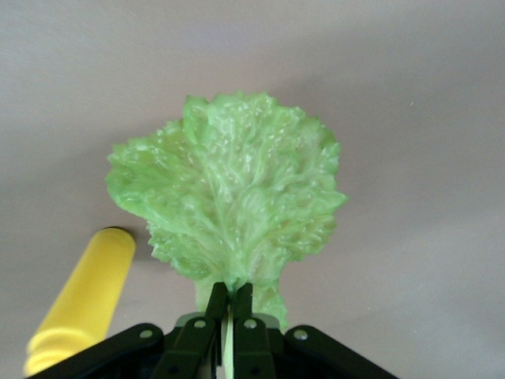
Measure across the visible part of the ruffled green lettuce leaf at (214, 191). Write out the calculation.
Actual span: about 13.0 cm
Edge pixels: (120, 145), (323, 246)
Span in the image = sqrt((323 - 120)^2 + (246 - 145)^2) = 227 px
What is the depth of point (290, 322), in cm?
44.8
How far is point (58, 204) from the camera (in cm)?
31.4
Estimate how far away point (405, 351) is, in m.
0.53
